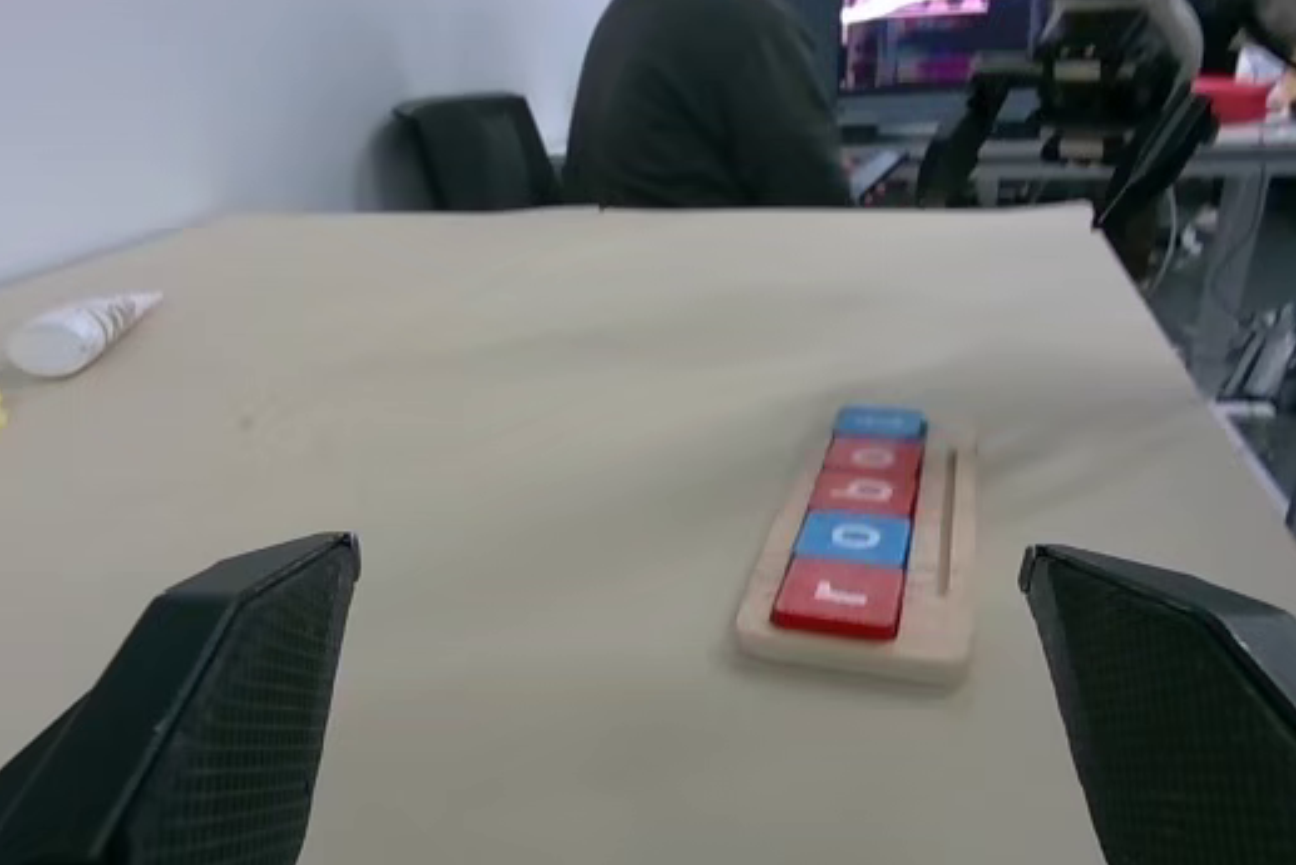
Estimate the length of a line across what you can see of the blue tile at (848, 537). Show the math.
Physical size ≈ 3.1 cm
Endpoints: (799, 532), (909, 545)
Size in pixels = √((909 − 799)² + (545 − 532)²) = 111 px
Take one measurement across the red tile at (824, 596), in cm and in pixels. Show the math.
Physical size ≈ 3.1 cm
Endpoints: (780, 591), (902, 606)
Size in pixels = √((902 − 780)² + (606 − 591)²) = 123 px
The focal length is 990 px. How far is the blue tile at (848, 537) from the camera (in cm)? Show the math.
Distance = focal length × physical size / size in pixels = 990 × 3.1 / 111 = 27.6 cm
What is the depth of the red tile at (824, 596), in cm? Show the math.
Distance = focal length × physical size / size in pixels = 990 × 3.1 / 123 = 25.0 cm
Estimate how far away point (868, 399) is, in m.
0.406
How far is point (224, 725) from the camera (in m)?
0.069
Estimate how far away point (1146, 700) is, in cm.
8.0
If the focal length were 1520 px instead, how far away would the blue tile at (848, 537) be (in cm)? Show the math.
Distance = focal length × physical size / size in pixels = 1520 × 3.1 / 111 = 42.5 cm
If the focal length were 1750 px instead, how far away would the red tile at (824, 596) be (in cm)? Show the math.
Distance = focal length × physical size / size in pixels = 1750 × 3.1 / 123 = 44.1 cm
